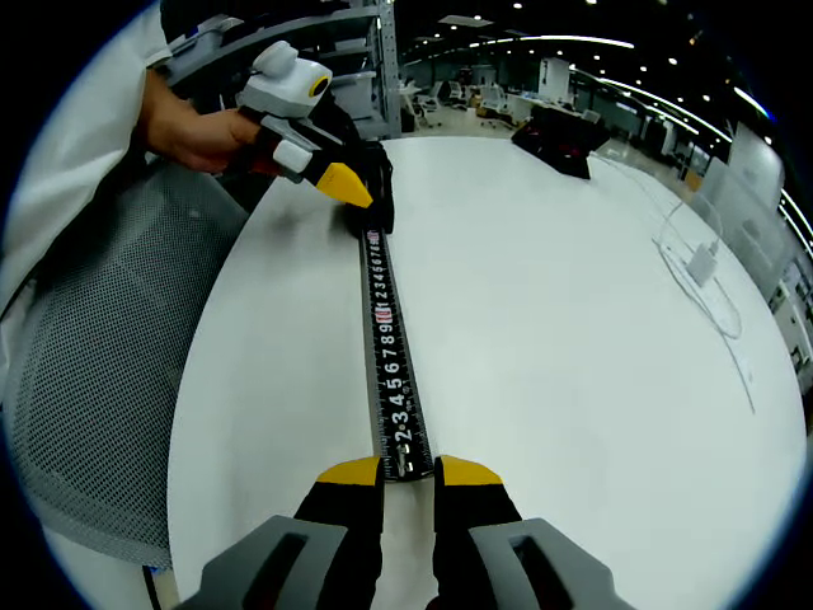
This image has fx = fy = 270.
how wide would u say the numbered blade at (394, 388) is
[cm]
Around 2.5 centimetres
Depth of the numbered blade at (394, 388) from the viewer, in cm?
Around 14.2 centimetres
